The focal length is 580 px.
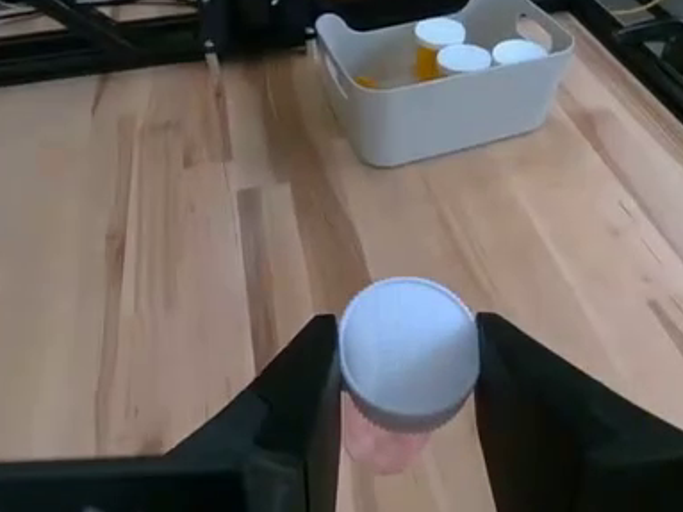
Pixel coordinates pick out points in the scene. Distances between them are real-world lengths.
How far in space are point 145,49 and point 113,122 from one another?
103mm

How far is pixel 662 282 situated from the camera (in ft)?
1.290

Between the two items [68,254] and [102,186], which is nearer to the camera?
[68,254]

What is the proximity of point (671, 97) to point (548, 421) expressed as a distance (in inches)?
22.03

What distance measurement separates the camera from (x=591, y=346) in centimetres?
36.2

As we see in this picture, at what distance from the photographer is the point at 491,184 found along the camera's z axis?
1.534ft

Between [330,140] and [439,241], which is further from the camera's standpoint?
[330,140]

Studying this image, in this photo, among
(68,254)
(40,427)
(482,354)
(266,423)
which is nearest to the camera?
(266,423)

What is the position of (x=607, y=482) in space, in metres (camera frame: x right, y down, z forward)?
(0.026, 0.022, 0.055)

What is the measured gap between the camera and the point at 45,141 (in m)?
0.534

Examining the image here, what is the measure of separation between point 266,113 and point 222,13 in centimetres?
13.2

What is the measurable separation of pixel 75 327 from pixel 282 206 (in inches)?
6.80

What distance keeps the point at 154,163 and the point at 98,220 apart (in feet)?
0.245

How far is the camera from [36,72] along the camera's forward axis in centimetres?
59.8

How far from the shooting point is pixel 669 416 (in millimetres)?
330

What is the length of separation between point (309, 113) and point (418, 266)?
0.688 ft

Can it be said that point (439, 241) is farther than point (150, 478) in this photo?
Yes

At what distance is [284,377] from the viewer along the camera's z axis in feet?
0.261

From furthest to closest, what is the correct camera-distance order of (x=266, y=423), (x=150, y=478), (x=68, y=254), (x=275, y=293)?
(x=68, y=254)
(x=275, y=293)
(x=266, y=423)
(x=150, y=478)

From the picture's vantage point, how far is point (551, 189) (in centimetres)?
45.9

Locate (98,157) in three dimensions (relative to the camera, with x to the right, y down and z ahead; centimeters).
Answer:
(-21.4, -8.7, 51.4)

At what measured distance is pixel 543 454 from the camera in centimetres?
6.9

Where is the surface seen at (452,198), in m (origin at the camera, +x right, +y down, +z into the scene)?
(0.089, -0.046, 0.459)
